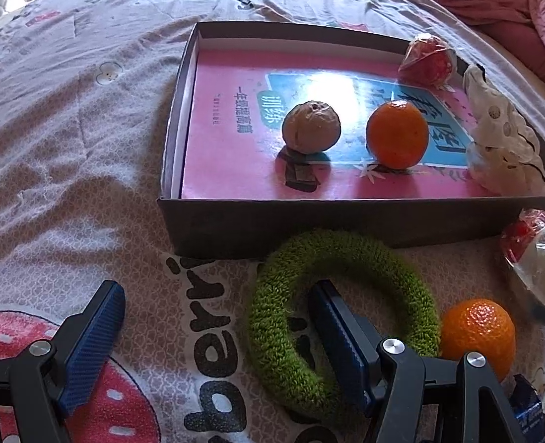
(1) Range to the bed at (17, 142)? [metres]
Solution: 0.150 m
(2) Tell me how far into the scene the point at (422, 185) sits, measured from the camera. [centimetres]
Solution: 16.6 cm
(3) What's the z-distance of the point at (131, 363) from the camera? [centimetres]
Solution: 9.4 cm
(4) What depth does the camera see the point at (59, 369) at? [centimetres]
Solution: 5.9 cm
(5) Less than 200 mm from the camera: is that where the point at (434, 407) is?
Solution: yes
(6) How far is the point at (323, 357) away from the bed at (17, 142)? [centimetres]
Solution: 22.3 cm
